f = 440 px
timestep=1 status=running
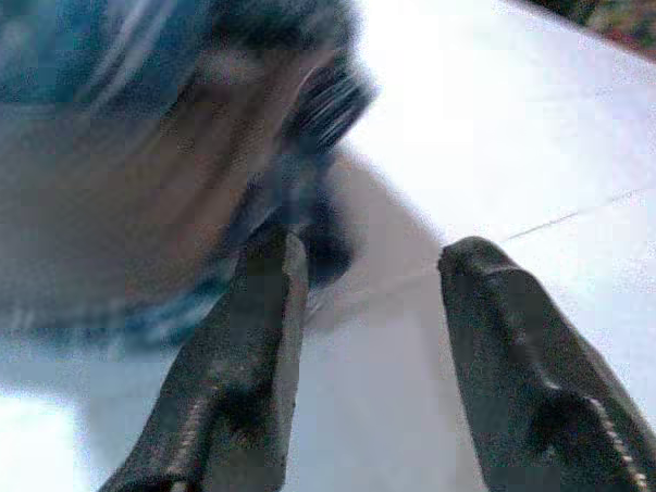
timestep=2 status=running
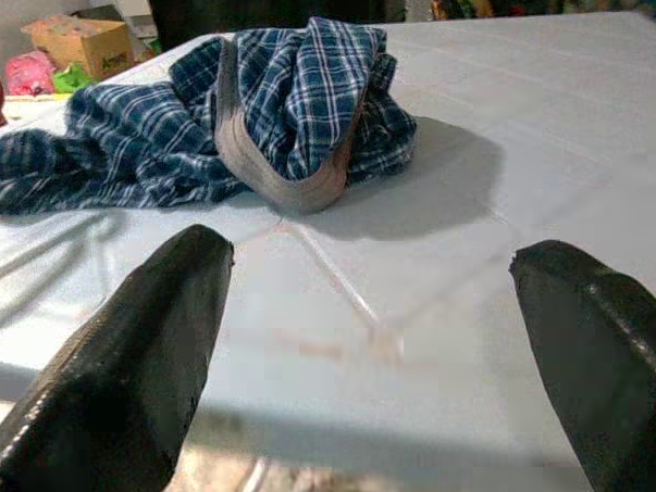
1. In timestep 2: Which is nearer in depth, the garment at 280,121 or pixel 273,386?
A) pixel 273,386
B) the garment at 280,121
A) pixel 273,386
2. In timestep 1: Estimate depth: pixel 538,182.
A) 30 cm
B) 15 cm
A) 30 cm
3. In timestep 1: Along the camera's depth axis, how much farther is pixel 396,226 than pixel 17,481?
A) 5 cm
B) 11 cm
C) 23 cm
B) 11 cm
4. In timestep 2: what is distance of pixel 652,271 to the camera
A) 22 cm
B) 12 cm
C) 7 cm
A) 22 cm
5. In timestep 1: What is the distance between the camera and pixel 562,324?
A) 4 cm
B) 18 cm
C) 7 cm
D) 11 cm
C) 7 cm
